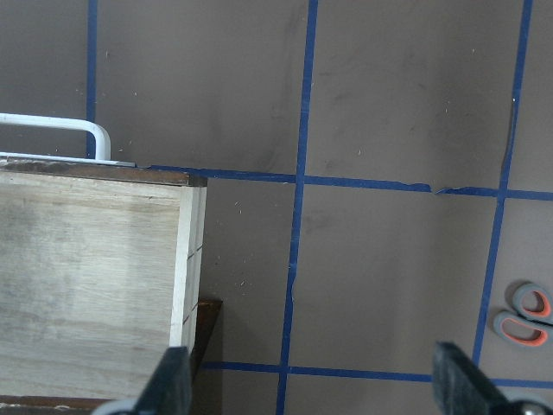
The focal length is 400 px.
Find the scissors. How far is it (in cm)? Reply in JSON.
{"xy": [538, 320], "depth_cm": 49.1}
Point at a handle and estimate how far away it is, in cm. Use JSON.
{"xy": [6, 118], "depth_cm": 32.0}
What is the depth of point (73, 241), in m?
0.356
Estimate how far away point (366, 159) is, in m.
0.466
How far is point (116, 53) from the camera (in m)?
0.448
